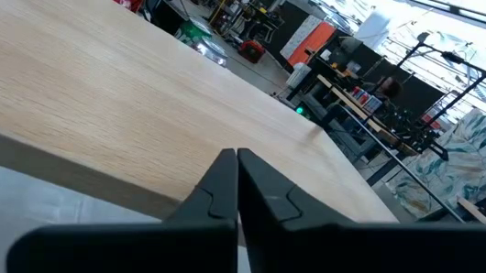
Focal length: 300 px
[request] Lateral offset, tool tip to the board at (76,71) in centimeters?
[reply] left by 6.5cm
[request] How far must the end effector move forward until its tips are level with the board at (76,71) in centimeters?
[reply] 2.8cm
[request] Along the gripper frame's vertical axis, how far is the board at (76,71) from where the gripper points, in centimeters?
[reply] up by 2.9cm
